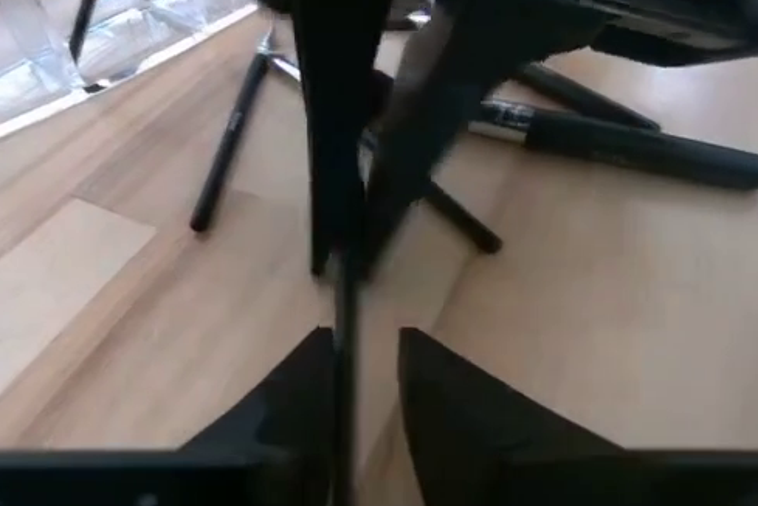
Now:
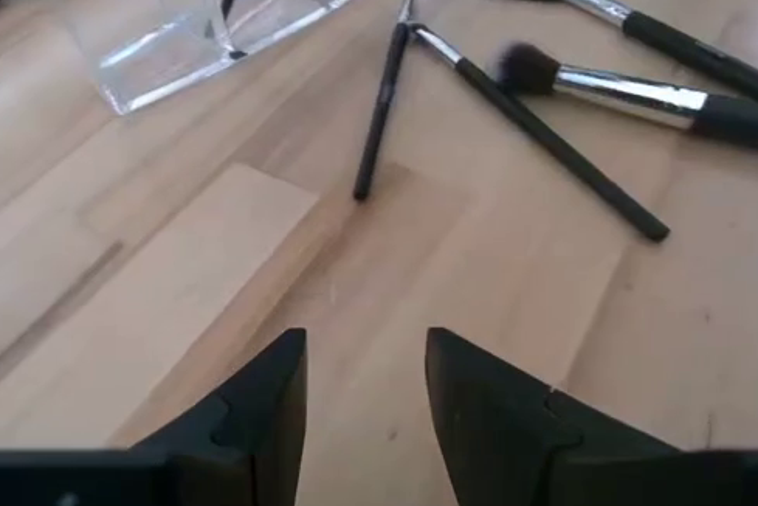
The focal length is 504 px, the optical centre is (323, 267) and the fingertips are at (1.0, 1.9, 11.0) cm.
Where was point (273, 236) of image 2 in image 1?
[101, 275]
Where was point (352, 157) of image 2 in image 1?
[195, 188]
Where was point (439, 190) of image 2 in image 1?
[283, 216]
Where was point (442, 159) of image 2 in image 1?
[288, 184]
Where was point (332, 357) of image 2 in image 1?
[147, 400]
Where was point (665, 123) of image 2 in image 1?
[502, 138]
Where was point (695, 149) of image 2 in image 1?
[530, 163]
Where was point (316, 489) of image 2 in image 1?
out of view
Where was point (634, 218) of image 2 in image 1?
[471, 232]
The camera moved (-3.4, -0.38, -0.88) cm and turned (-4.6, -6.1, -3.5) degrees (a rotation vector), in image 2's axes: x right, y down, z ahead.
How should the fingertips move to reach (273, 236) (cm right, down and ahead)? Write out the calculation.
Same point in image 1: (101, 275)
Lens distortion: small
Corrected for the turn = (101, 275) rotated by (4.6, 6.1, 3.5) degrees = (163, 223)
Shift in x = 163 - 273 = -110 px
Pixels from centre = 163 - 323 = -160 px
Depth = (focal length × move right - pixels from centre × move ahead) / shift = (504 × (-3.4) - (-160) × (-0.88)) / (-110) = (-1713.6 - 140.8) / (-110) = -1854.4 / (-110) = 16.9 cm
Right of the camera = (x - centre x) × depth / focal length = (273 - 323) × 16.9 / 504 = -1.7 cm
Down from the camera = (y - centre y) × depth / focal length = (236 - 267) × 16.9 / 504 = -1.0 cm
Offset = (right, down, depth) - fingertips = (-1.7, -1.0, 16.9) - (1.0, 1.9, 11.0) = (-2.7, -2.9, 5.9) cm
If I closed now, would that point be between the fingertips? no
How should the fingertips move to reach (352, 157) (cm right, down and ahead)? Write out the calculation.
Same point in image 1: (195, 188)
Lens distortion: small
Corrected for the turn = (195, 188) rotated by (4.6, 6.1, 3.5) degrees = (255, 142)
Shift in x = 255 - 352 = -97 px
Pixels from centre = 255 - 323 = -68 px
Depth = (focal length × move right - pixels from centre × move ahead) / shift = (504 × (-3.4) - (-68) × (-0.88)) / (-97) = (-1713.6 - 59.84) / (-97) = -1773.44 / (-97) = 18.3 cm
Right of the camera = (x - centre x) × depth / focal length = (352 - 323) × 18.3 / 504 = 1.1 cm
Down from the camera = (y - centre y) × depth / focal length = (157 - 267) × 18.3 / 504 = -4.0 cm
Offset = (right, down, depth) - fingertips = (1.1, -4.0, 18.3) - (1.0, 1.9, 11.0) = (0.1, -5.9, 7.3) cm
If I closed now, would that point be between the fingertips? no
